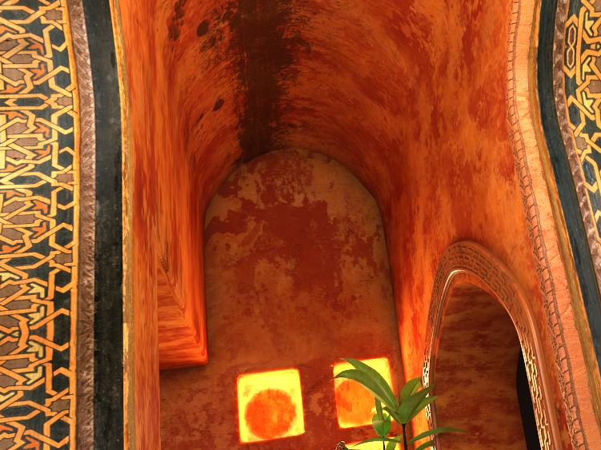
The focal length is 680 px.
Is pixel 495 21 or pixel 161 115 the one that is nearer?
pixel 495 21

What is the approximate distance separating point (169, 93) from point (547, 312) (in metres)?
3.24

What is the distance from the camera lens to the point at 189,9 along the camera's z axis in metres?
5.32

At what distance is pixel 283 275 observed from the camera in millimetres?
7841

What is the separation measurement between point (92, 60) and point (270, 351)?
459 centimetres

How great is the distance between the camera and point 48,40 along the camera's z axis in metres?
3.47

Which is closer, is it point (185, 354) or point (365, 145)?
point (185, 354)

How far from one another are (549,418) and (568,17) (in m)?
2.21

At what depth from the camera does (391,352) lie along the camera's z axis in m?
7.54

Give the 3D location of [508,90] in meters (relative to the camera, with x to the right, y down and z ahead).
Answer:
(1.14, -0.76, 3.71)

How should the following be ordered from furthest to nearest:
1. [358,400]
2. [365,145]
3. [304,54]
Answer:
[358,400] → [365,145] → [304,54]

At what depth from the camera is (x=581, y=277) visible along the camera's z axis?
329 centimetres

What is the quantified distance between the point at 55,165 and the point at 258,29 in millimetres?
3244

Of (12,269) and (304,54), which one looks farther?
(304,54)

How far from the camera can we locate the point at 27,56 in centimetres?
348

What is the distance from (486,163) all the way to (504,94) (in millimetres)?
542

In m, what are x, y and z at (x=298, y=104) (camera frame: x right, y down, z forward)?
(-0.03, -1.30, 7.55)

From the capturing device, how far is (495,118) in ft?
13.7

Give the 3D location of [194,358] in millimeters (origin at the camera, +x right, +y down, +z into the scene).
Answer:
(-996, 1330, 7033)

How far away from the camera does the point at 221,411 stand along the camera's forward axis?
726 cm

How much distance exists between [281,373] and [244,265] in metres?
1.28

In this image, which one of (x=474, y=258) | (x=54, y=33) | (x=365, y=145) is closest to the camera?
(x=54, y=33)

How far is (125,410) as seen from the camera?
3.01m
